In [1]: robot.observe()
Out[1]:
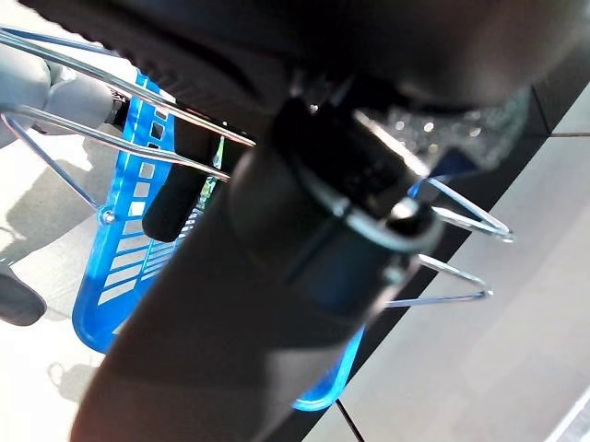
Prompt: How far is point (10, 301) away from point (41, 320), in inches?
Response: About 2.8 inches, straight-line.

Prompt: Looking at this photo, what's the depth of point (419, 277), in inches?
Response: Approximately 23.1 inches.

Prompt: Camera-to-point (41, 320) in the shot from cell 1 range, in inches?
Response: 20.3 inches, roughly.

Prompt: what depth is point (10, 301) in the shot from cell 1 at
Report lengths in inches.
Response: 18.3 inches, roughly.

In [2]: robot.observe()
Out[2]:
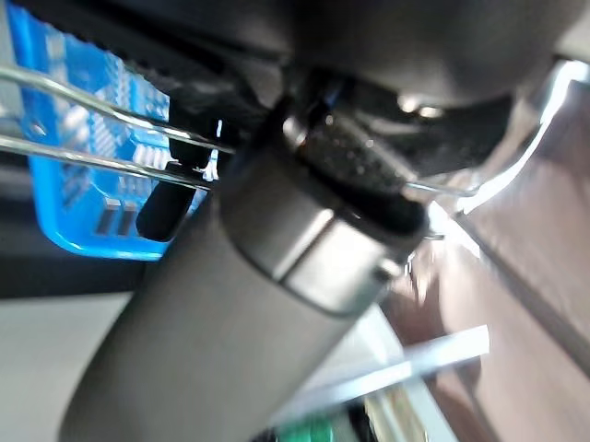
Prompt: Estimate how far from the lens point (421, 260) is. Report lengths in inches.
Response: Depth: 45.2 inches.

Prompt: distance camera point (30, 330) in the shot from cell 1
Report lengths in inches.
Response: 20.2 inches.

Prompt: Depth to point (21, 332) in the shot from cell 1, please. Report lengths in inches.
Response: Close to 20.0 inches.

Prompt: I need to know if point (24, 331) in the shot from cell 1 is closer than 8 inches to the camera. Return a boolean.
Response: False

